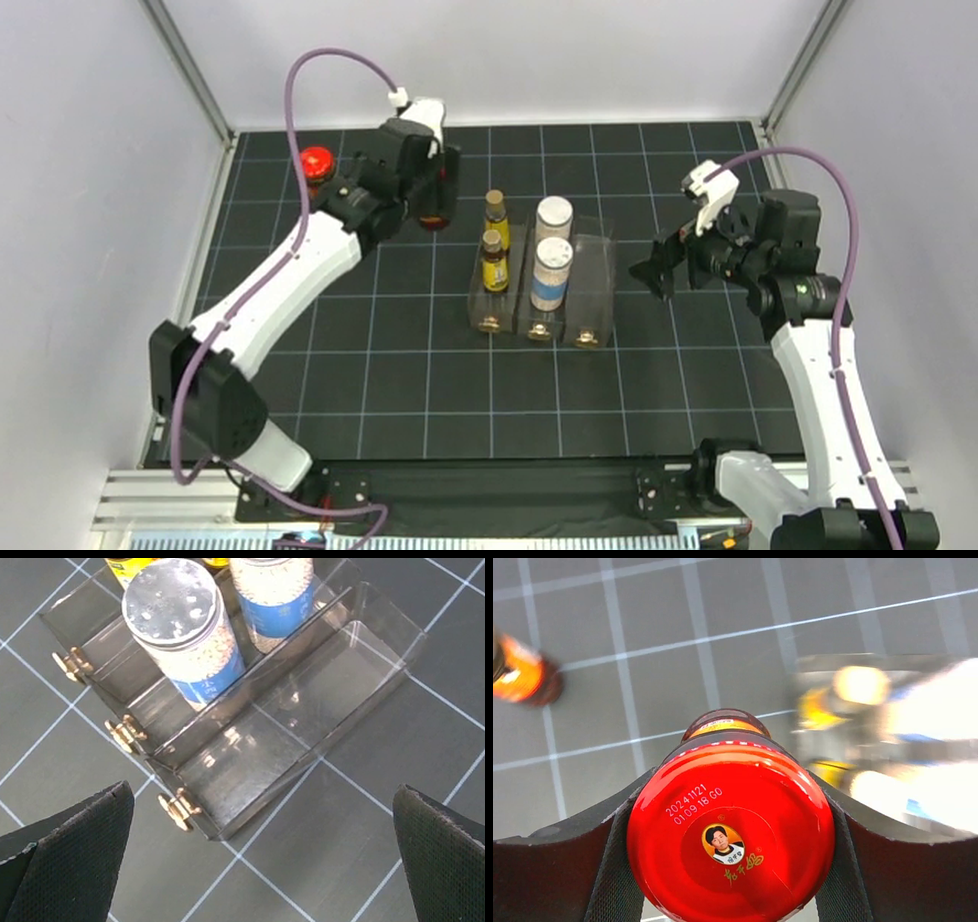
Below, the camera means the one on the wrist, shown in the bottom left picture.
Input: Judge whether the rack at 362,662 lies more than 17 cm away from the camera.
Output: yes
Input: Please verify whether the lens is less than 4.3 cm from the spot at 470,823.
Output: no
Input: Between the spot at 401,700 and the rack at 362,662, what's the distance? Tell me briefly.
Output: approx 4.9 cm
Input: Depth to the spot at 12,634, please. Answer in a sentence.
Output: I'd say 44.8 cm.
